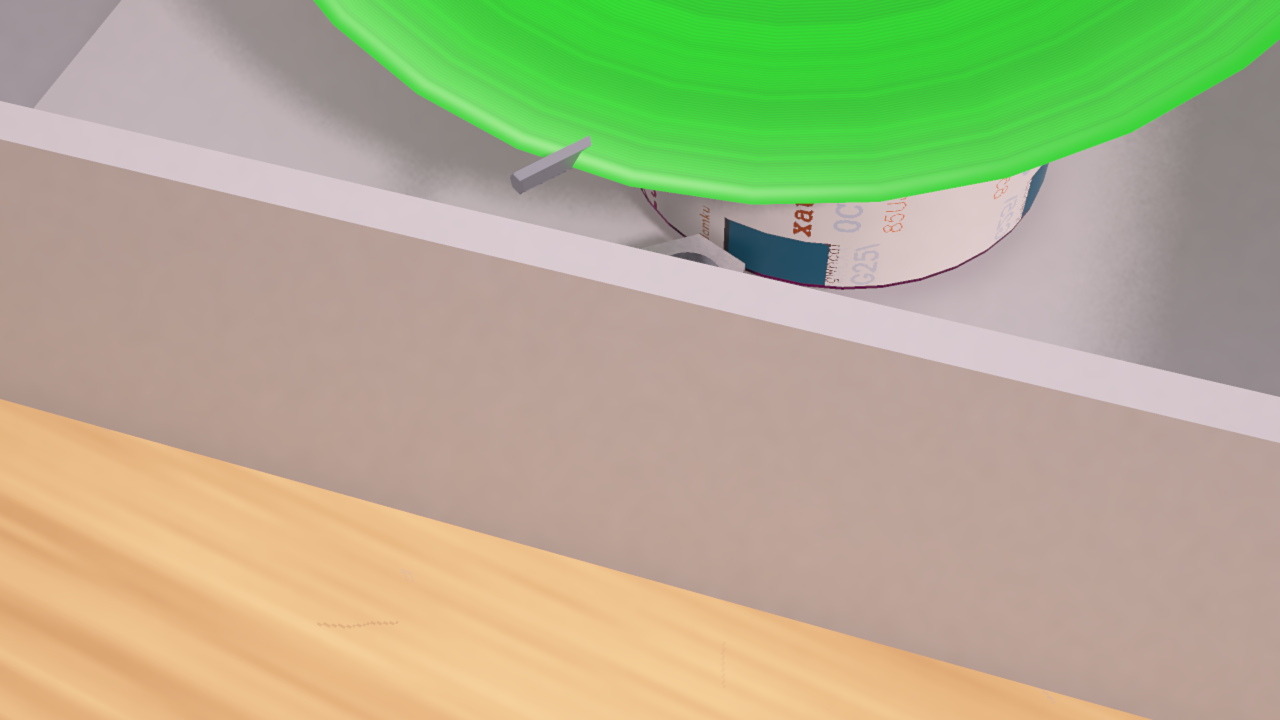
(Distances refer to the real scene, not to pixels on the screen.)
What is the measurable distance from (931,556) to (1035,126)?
0.07 meters

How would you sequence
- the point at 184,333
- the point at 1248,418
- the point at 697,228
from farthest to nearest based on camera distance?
1. the point at 697,228
2. the point at 184,333
3. the point at 1248,418

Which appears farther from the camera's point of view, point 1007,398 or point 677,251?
point 677,251

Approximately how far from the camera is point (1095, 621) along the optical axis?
0.21m

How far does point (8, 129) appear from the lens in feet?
0.67

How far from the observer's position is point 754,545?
0.23 meters

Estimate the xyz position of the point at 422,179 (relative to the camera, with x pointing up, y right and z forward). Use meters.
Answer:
(0.036, -0.044, 0.297)

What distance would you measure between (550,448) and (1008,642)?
0.08 m

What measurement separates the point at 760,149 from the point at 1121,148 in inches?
3.79

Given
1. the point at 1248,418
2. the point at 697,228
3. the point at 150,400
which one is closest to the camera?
the point at 1248,418

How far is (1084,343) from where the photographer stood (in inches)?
10.58

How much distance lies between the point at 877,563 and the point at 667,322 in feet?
0.18

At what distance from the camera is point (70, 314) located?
236 millimetres

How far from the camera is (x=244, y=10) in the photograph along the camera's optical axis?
0.33 meters

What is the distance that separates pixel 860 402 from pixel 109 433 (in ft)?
0.48

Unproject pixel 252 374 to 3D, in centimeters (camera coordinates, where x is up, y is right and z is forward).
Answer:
(-0.2, -6.1, 23.3)

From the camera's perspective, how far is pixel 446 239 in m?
0.19

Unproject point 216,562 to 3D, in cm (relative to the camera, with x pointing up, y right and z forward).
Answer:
(-3.4, -7.1, 24.8)

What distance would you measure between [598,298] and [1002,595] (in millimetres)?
76

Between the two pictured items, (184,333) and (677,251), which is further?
(677,251)

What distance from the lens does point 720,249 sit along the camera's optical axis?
0.888ft

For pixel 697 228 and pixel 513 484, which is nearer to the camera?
pixel 513 484

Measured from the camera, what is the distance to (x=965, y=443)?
18.8cm
